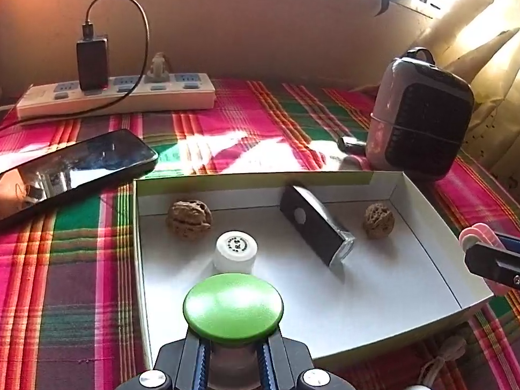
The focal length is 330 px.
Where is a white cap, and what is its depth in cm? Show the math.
Pixel: (235, 251)
Edges: (214, 251), (256, 252)
Size in pixels = sqrt((256 - 214)^2 + (252 - 251)^2) = 42 px
True size ≈ 2.7 cm
Distance from the camera = focal length * true size / size in pixels = 330 * 2.7 / 42 = 21.2 cm
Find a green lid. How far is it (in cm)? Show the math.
Pixel: (232, 307)
Edges: (183, 309), (283, 309)
Size in pixels = 283 - 183 = 100 px
True size ≈ 3.2 cm
Distance from the camera = focal length * true size / size in pixels = 330 * 3.2 / 100 = 10.6 cm
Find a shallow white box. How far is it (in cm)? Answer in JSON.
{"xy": [402, 287], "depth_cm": 22.7}
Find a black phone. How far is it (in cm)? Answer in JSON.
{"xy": [80, 169], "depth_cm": 26.7}
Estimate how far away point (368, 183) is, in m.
0.279
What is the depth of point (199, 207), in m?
0.223
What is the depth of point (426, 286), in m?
0.230
